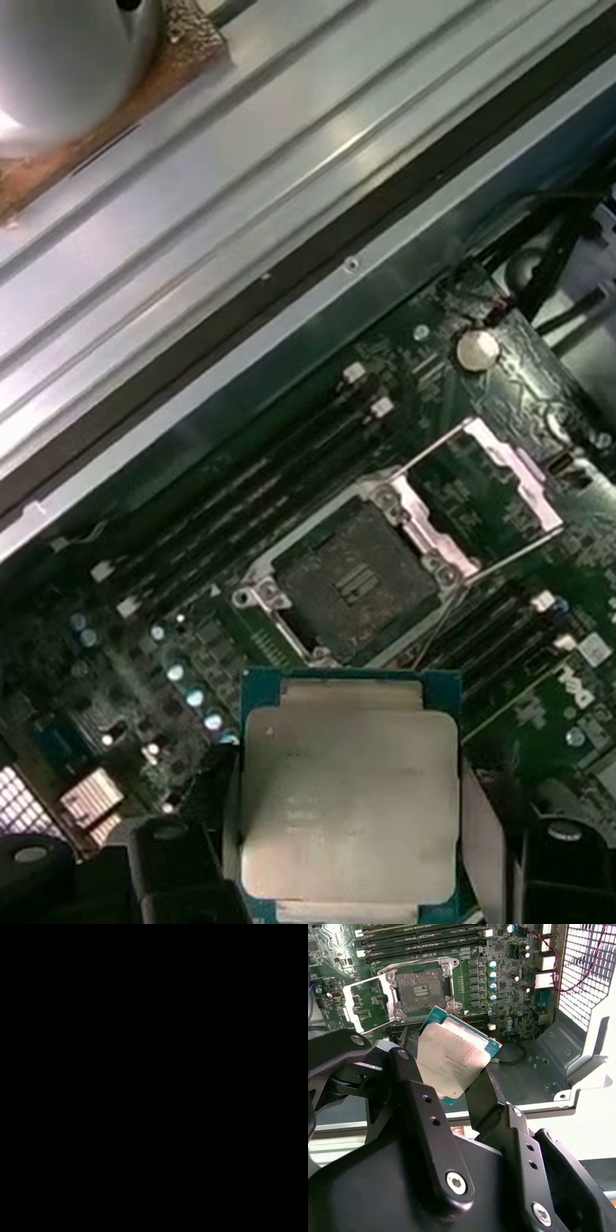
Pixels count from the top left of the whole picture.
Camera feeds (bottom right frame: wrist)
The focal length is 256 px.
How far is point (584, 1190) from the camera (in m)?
0.088
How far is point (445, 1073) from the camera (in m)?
0.151
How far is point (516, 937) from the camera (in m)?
0.294
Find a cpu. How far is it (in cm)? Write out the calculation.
Location: (455, 1061)
Opposite edges: (418, 1040), (477, 1075)
Size in the image = sqrt((477 - 418)**2 + (1075 - 1040)**2) = 69 px
True size ~ 4.1 cm
Depth = focal length * true size / size in the image = 256 * 4.1 / 69 = 15.2 cm
